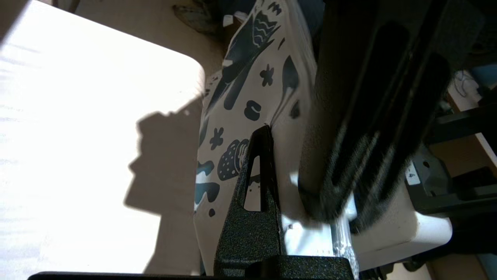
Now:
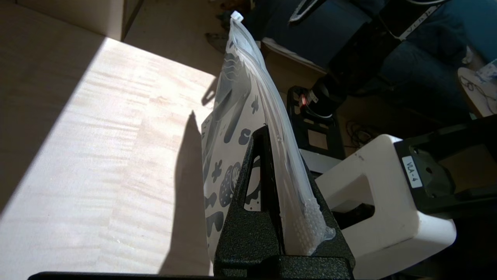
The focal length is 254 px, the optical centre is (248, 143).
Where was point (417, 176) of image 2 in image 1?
[414, 172]
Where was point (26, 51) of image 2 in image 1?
out of view
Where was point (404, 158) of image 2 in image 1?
hidden
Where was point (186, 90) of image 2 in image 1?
[145, 72]
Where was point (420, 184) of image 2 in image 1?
[417, 181]
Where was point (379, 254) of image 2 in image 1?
[369, 255]
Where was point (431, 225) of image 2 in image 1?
[428, 226]
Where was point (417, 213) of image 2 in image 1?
[415, 214]
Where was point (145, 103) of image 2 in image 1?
[91, 90]
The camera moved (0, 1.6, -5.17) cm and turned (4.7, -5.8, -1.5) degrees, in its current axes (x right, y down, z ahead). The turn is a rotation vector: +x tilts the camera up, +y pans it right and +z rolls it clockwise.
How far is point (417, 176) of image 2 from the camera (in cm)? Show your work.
In image 1: (414, 172)
Lens distortion: small
With the camera's turn undone = (414, 172) rotated by (-4.7, 5.8, 1.5) degrees = (455, 202)
Parallax in x = 455 − 417 = 38 px
Pixels from centre = 455 − 248 = 207 px
Depth = (focal length × move right − pixels from centre × move ahead) ÷ parallax = (254 × 0 − 207 × (-5.17)) ÷ 38 = (0 − (-1070.19)) ÷ 38 = 1070.19 ÷ 38 = 28.2 cm
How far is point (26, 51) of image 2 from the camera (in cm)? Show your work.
In image 1: out of view, so can't triangulate
Estimated depth ≈ 30.0 cm
